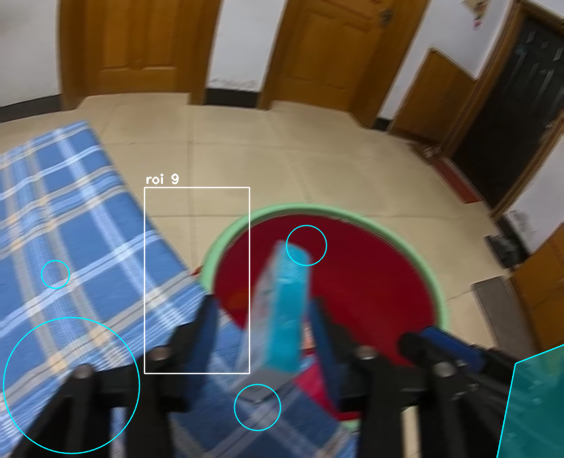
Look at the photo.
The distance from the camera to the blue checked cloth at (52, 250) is 15.3cm.
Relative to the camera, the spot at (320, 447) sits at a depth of 12.4cm.
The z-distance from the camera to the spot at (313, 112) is 191.6cm.
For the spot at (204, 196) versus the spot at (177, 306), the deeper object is the spot at (204, 196).
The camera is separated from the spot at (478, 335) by 93.4cm.
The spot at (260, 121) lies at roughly 157.4cm from the camera.
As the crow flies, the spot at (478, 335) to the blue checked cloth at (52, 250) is 143.9cm.
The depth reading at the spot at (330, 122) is 189.4cm.
